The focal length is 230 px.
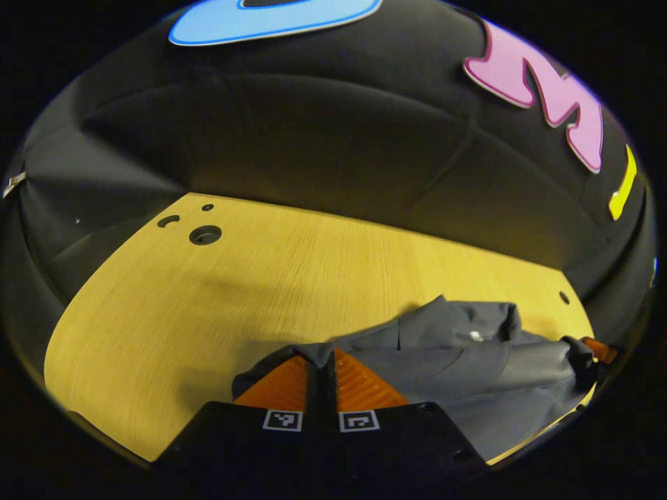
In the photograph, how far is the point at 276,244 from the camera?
0.314m

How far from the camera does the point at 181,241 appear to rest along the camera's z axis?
0.283 meters

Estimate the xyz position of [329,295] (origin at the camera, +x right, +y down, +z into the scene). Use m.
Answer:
(-0.004, 0.061, 0.256)

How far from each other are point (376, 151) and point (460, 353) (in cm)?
30.6

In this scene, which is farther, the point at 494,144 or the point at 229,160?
the point at 229,160

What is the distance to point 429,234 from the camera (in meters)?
0.408

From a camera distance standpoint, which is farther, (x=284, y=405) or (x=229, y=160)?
(x=229, y=160)

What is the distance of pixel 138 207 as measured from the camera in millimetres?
297

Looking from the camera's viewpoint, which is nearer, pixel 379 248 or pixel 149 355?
pixel 149 355

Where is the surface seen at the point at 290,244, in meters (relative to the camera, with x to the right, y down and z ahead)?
(-0.063, -0.010, 0.319)

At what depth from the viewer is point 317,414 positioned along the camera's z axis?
0.219 feet

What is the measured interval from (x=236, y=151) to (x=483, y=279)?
479 mm

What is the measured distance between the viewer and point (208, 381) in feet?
0.476

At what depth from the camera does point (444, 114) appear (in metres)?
0.197

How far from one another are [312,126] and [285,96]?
0.060 meters

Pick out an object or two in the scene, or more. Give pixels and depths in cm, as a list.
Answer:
- grey garment (470, 368): 17.6 cm
- wooden table (192, 312): 20.0 cm

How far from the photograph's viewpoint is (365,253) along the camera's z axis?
1.075 ft

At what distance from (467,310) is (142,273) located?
17.77 inches
